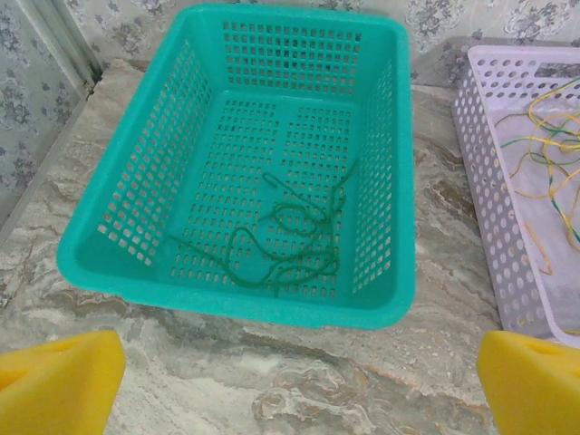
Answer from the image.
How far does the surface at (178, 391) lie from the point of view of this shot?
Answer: around 12.2 inches
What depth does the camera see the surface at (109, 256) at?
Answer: around 11.6 inches
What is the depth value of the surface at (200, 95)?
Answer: around 17.4 inches
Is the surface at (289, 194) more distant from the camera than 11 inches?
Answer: yes
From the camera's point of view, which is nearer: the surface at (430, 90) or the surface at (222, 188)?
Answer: the surface at (222, 188)
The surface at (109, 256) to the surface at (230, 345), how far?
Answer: around 5.2 inches
